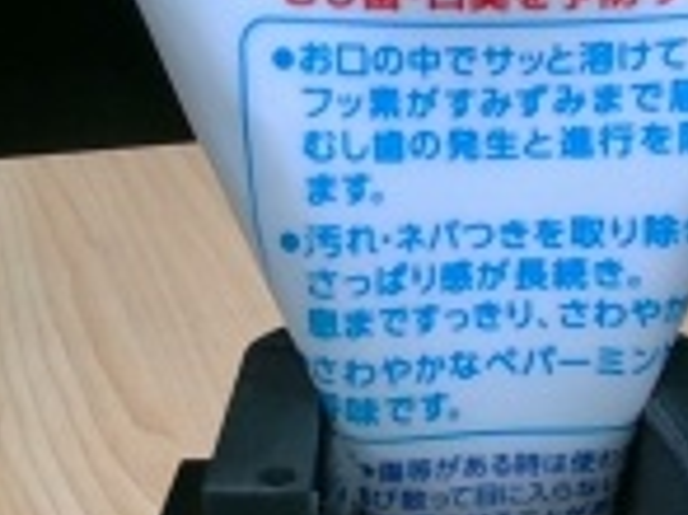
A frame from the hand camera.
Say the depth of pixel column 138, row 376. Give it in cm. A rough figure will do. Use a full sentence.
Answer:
Pixel column 138, row 376 sits 43 cm from the camera.
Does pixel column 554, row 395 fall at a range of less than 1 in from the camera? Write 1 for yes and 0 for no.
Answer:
0
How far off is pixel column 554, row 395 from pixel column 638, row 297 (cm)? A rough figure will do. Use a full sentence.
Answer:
Pixel column 638, row 297 and pixel column 554, row 395 sit about 1 cm from each other.
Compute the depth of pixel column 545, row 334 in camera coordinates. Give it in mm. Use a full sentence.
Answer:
The depth of pixel column 545, row 334 is 80 mm.
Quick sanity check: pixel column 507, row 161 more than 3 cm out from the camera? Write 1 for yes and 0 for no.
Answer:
1
